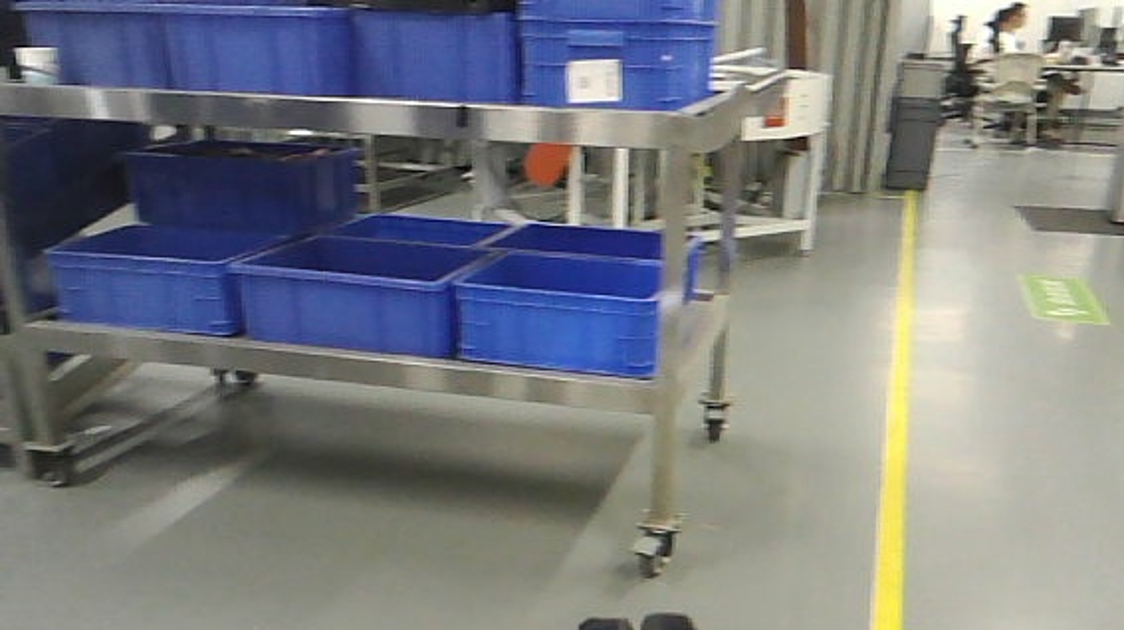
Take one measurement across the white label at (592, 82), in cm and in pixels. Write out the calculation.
Physical size ≈ 10.4 cm
Opposite edges: (567, 82), (621, 82)
Apparent size = 621 − 567 = 54 px
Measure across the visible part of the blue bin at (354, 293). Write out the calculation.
Physical size ≈ 46.7 cm
Opposite edges: (239, 283), (452, 303)
Apparent size = √((452 − 239)² + (303 − 283)²) = 214 px
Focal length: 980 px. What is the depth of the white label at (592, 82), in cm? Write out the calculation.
Distance = focal length × physical size ÷ apparent size = 980 × 10.4 ÷ 54 = 188.7 cm
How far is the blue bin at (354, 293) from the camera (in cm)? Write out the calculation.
Distance = focal length × physical size ÷ apparent size = 980 × 46.7 ÷ 214 = 213.9 cm
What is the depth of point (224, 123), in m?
1.871
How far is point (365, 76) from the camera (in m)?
1.957
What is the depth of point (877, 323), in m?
3.745
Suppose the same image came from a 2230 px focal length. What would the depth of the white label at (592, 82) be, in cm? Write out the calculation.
Distance = focal length × physical size ÷ apparent size = 2230 × 10.4 ÷ 54 = 429.5 cm
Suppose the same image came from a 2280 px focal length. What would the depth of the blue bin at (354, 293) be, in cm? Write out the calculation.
Distance = focal length × physical size ÷ apparent size = 2280 × 46.7 ÷ 214 = 497.6 cm
